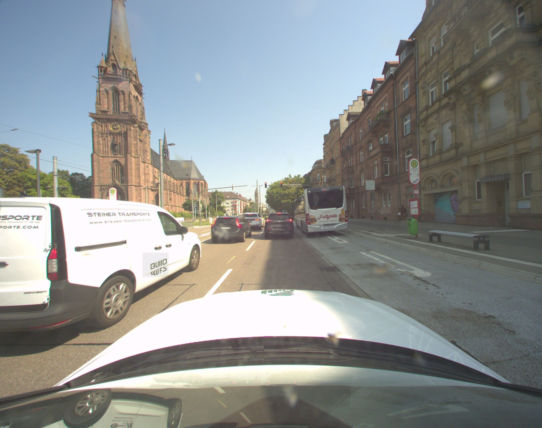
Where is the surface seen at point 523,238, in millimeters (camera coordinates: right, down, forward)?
(9750, 998, 7966)

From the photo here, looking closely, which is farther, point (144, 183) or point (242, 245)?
point (144, 183)

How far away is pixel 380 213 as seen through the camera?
2554 cm

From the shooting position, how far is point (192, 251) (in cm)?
545

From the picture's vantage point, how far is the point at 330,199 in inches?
480

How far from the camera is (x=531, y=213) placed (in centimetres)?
1020

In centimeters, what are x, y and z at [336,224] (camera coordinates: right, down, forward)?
(370, 67, 1217)

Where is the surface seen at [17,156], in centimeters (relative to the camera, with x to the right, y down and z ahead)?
(-5942, -1280, 4679)

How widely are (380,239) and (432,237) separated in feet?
6.27

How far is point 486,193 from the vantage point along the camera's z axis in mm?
12546

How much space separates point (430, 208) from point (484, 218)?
5619 millimetres

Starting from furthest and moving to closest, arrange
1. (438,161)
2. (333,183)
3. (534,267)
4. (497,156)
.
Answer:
(333,183), (438,161), (497,156), (534,267)

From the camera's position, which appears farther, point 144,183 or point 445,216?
point 144,183

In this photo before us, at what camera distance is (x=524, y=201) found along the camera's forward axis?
1069 cm

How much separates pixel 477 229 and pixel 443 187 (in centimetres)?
612

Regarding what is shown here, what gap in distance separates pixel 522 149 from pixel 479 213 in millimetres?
3964

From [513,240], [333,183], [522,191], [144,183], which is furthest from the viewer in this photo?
[144,183]

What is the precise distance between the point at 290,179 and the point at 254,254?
62.5 m

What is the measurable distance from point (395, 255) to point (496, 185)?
39.3ft

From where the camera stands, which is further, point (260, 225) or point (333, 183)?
point (333, 183)

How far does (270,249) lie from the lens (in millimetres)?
8680

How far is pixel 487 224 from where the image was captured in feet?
41.1

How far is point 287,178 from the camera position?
252 ft
